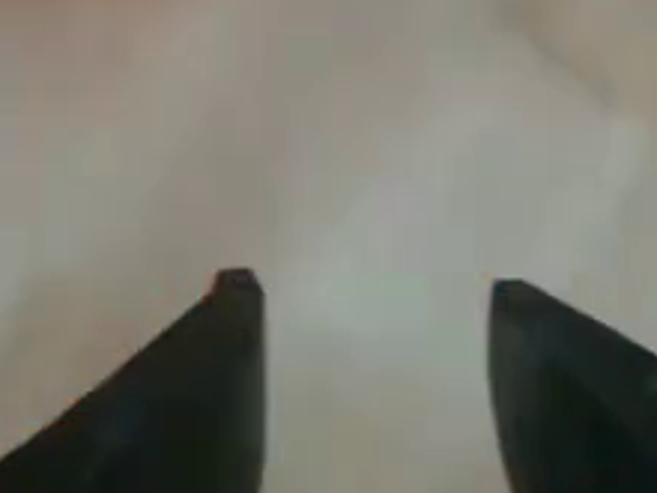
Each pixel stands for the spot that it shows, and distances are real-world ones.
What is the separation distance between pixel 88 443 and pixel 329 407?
12.2 cm

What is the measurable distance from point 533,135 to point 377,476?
75mm

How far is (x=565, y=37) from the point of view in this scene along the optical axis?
0.204m

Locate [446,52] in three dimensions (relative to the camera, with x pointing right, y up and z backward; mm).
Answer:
(24, 41, -201)

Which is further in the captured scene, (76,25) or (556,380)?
(76,25)

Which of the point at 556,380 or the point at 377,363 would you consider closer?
the point at 556,380

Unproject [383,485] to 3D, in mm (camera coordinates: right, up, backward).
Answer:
(10, -45, -188)

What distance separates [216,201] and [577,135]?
0.250 ft

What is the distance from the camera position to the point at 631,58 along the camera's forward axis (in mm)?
205

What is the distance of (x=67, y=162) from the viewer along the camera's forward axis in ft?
0.622

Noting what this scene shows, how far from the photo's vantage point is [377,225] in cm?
19.5

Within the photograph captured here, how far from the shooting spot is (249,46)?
19.6cm

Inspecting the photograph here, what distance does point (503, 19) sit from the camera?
0.203 m

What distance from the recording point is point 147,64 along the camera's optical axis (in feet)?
0.635

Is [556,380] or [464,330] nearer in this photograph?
[556,380]

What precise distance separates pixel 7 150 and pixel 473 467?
4.31 inches

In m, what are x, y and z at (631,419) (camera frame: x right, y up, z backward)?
(0.023, -0.013, -0.075)

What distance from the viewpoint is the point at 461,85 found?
200 mm

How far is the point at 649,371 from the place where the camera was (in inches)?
3.29
